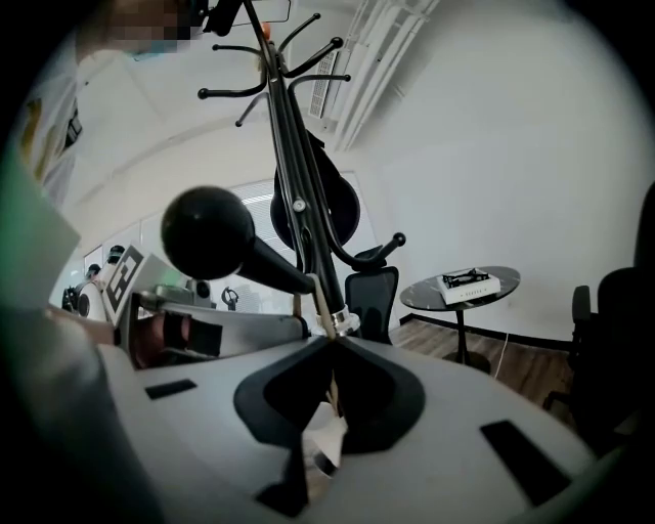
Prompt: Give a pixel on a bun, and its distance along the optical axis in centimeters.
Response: I can't spot any bun.

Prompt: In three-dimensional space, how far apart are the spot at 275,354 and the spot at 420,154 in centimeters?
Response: 196.5 centimeters.

